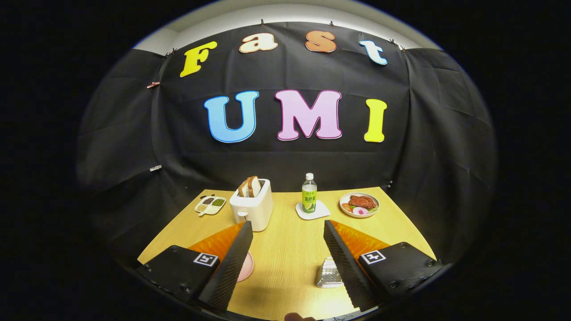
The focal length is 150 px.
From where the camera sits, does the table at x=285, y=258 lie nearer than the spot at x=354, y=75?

Yes.

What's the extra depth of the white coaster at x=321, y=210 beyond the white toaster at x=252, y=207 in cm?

14.7

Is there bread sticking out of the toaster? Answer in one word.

Yes

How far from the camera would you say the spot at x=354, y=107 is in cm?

71.8

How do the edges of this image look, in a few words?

Black, outside the fisheye view

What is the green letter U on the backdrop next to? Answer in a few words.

The U is blue, beside the M

